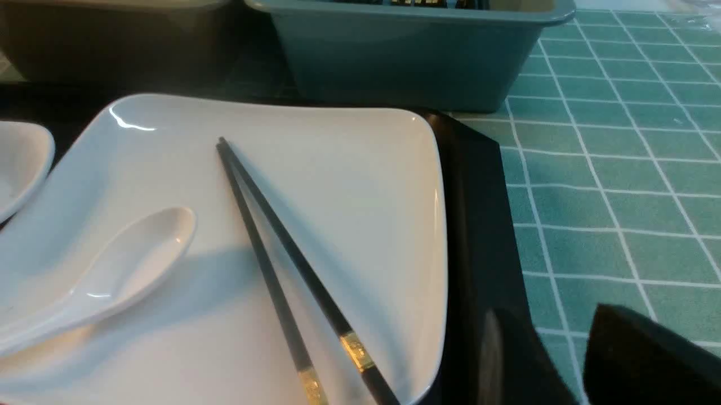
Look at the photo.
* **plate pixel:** column 349, row 185
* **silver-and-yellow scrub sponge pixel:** No silver-and-yellow scrub sponge in view.
